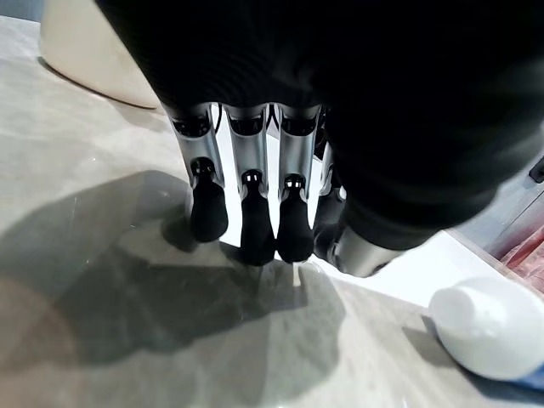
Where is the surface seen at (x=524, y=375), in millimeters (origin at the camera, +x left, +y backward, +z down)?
(-138, -144, 87)

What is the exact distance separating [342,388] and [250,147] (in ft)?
0.362

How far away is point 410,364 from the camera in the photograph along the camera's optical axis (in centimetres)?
13.8

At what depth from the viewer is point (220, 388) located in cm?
8.4

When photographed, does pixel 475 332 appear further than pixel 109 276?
Yes

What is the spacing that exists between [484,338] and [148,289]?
0.187m

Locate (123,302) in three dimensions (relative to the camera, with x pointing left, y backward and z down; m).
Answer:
(0.049, -0.087, 0.027)

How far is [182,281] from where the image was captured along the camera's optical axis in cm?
10.4

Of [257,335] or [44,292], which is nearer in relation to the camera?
[44,292]

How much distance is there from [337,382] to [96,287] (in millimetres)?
95

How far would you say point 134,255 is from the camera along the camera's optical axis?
102 millimetres

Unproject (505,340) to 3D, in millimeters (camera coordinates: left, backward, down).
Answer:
(-135, -154, 72)

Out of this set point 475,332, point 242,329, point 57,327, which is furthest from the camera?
point 475,332

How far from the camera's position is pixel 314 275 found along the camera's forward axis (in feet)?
0.493

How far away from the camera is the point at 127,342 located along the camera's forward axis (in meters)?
0.079

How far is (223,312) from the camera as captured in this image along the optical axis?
10.4 centimetres

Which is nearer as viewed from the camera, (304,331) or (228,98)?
(228,98)

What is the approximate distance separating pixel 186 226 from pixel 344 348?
94 millimetres

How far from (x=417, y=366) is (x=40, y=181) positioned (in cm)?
19.5

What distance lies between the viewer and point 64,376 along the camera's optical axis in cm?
6.7

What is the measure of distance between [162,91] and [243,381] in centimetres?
9.4

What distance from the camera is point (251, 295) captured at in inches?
4.59

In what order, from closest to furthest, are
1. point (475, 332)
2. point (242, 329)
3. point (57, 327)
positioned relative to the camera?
1. point (57, 327)
2. point (242, 329)
3. point (475, 332)
